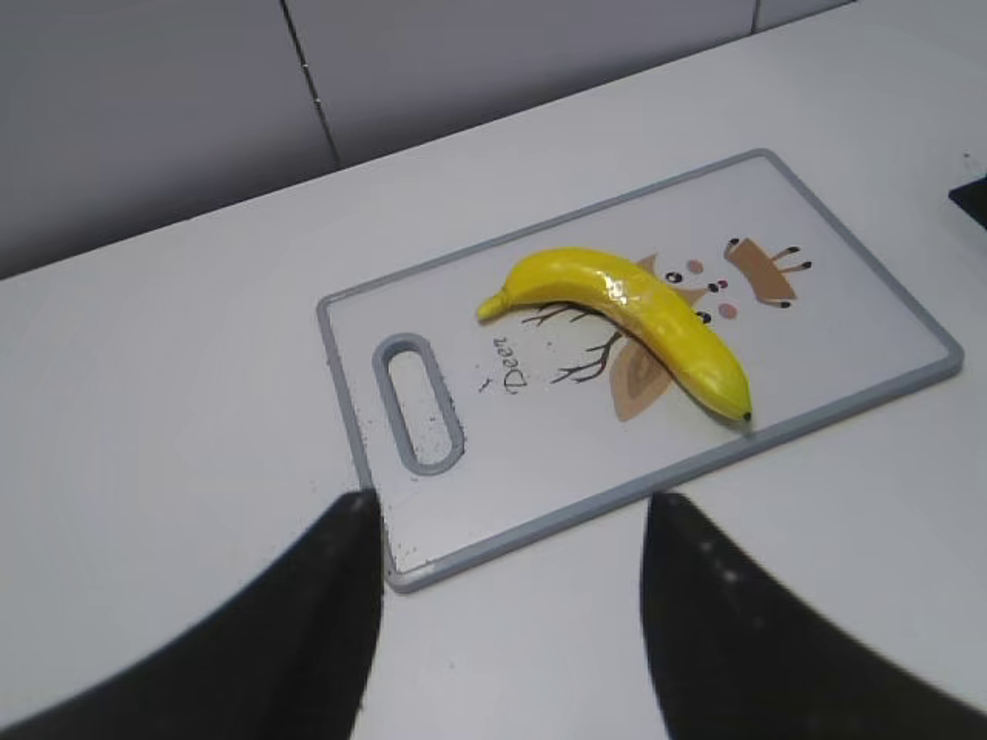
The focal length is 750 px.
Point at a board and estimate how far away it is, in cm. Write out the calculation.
Pixel: (509, 430)
Edge pixels: (352, 450), (862, 247)
Apparent size = sqrt((862 - 352)**2 + (450 - 247)**2) = 549 px
Actual size ~ 35.6 cm
Distance = focal length * actual size / apparent size = 750 * 35.6 / 549 = 48.6 cm
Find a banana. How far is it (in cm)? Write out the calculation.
Pixel: (591, 278)
Edge pixels: (511, 273), (739, 363)
Apparent size = sqrt((739 - 511)**2 + (363 - 273)**2) = 245 px
Actual size ~ 15.9 cm
Distance = focal length * actual size / apparent size = 750 * 15.9 / 245 = 48.7 cm
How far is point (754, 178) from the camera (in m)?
0.56
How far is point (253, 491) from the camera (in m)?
0.47
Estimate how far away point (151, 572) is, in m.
0.45
